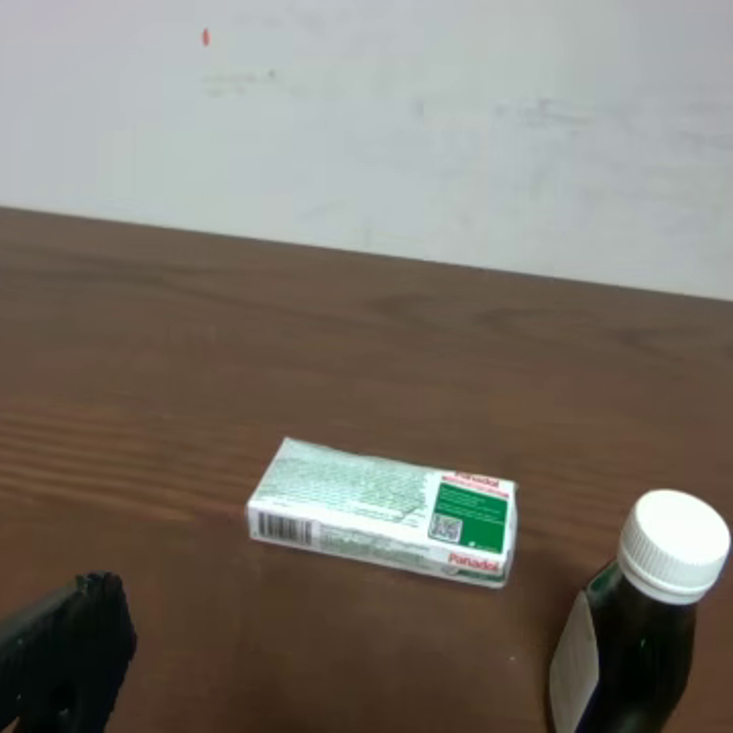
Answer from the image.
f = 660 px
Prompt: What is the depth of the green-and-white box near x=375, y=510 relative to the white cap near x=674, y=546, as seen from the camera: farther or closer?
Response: Farther.

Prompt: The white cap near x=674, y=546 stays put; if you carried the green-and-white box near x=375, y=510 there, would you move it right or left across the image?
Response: Right.

